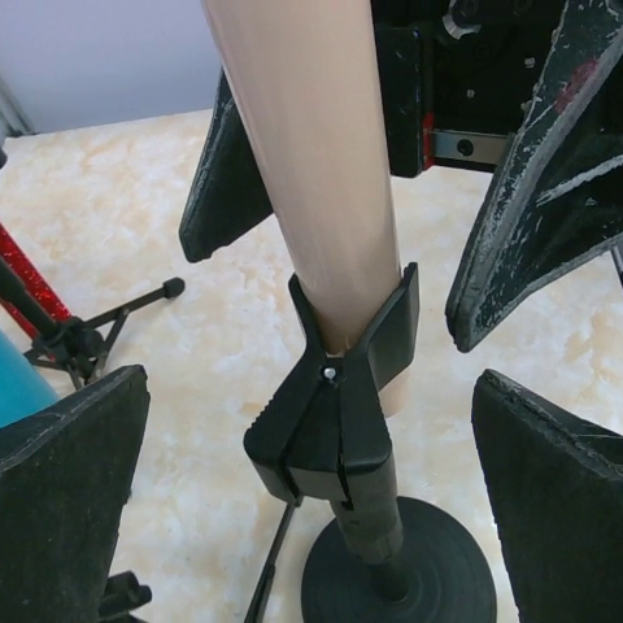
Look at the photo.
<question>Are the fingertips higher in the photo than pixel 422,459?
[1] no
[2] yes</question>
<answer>[2] yes</answer>
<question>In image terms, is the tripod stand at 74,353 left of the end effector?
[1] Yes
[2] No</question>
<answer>[1] Yes</answer>
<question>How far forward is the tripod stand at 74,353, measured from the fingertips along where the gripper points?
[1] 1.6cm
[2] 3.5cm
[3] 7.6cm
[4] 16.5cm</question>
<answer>[4] 16.5cm</answer>
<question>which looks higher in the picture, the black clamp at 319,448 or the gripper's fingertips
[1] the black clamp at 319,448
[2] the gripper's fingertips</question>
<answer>[2] the gripper's fingertips</answer>
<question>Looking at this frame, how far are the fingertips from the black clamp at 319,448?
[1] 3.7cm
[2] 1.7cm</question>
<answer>[2] 1.7cm</answer>
